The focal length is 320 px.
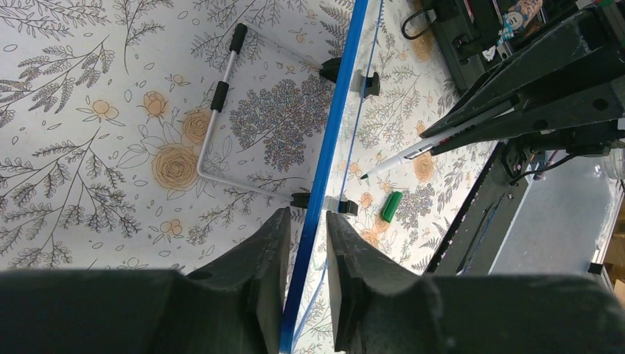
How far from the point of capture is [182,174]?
0.905 feet

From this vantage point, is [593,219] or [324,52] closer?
[324,52]

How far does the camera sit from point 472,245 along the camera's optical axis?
517mm

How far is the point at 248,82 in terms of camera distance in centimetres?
30.8

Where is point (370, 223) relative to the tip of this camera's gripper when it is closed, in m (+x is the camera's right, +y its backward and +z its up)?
(0.072, -0.246, -0.035)

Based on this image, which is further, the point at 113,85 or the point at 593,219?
the point at 593,219

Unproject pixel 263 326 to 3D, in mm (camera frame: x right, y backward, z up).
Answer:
(-12, -75, -35)

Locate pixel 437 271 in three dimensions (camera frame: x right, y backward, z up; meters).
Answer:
(0.183, -0.469, -0.135)

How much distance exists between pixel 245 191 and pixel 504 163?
0.478m

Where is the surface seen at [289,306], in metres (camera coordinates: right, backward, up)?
(-0.010, -0.127, -0.051)

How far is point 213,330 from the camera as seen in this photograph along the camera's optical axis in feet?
0.163

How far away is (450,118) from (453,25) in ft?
0.841

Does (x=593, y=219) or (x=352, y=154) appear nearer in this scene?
(x=352, y=154)

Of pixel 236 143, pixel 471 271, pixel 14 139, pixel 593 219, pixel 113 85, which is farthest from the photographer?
pixel 593 219

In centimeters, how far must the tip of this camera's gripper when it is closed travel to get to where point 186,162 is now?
17.2

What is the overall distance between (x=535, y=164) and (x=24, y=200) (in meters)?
0.756

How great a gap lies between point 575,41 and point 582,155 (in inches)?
18.75

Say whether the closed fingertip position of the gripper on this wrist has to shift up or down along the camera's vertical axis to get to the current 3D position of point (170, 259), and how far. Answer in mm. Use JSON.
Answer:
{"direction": "down", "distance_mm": 50}

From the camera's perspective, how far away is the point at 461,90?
482mm

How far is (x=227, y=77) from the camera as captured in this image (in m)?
0.293

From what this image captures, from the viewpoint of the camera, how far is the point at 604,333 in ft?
0.103

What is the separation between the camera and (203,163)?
28.6cm

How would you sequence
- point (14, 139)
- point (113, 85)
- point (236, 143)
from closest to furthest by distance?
point (14, 139) → point (113, 85) → point (236, 143)

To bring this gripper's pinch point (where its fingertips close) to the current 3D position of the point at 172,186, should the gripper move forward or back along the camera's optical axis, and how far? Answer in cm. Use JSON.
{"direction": "forward", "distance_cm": 12.2}

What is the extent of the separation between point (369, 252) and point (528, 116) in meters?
0.177

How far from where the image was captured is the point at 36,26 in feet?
0.729
